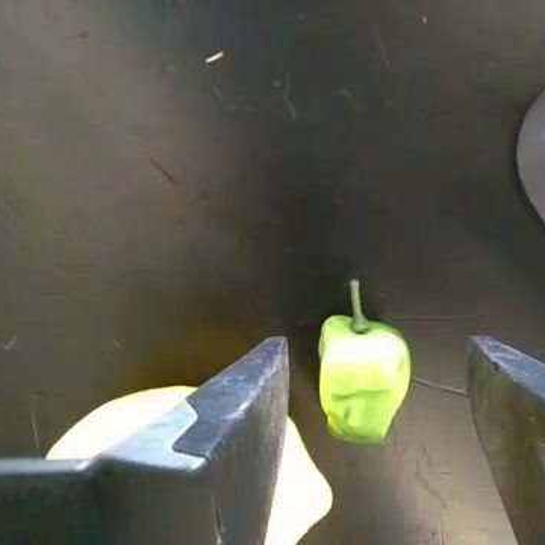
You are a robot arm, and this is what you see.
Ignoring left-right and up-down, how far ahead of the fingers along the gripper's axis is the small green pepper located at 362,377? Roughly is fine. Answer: Approx. 0.02 metres.
